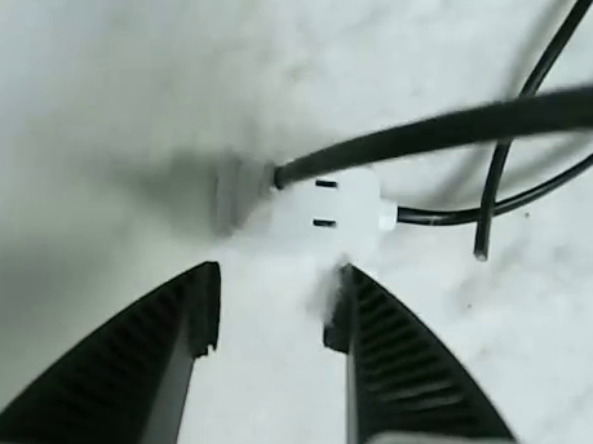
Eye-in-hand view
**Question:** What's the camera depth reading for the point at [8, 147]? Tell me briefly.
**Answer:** About 170 mm from the camera.

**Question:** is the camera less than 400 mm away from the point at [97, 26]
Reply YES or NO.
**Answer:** YES

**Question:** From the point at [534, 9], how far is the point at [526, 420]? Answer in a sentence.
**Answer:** I'd say 137 mm.

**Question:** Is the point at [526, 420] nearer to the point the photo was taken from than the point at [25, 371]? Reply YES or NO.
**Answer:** NO

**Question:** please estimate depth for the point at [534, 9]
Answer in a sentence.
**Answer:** The depth is 204 mm.

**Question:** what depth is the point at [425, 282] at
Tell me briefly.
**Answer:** 191 mm from the camera.

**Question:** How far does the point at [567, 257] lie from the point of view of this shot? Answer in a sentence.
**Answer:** It's 200 mm away.

